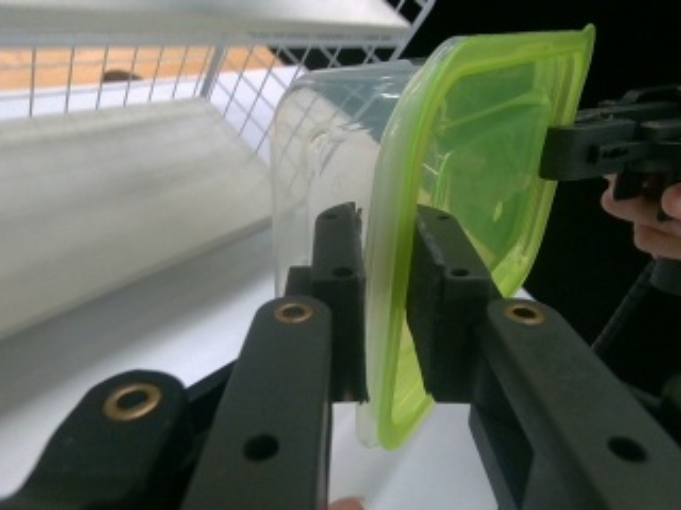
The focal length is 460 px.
For this image, determine the depth of the box at [464, 149]. (Use "n/a" if it's out of view.)
Approximately 18.7 centimetres.
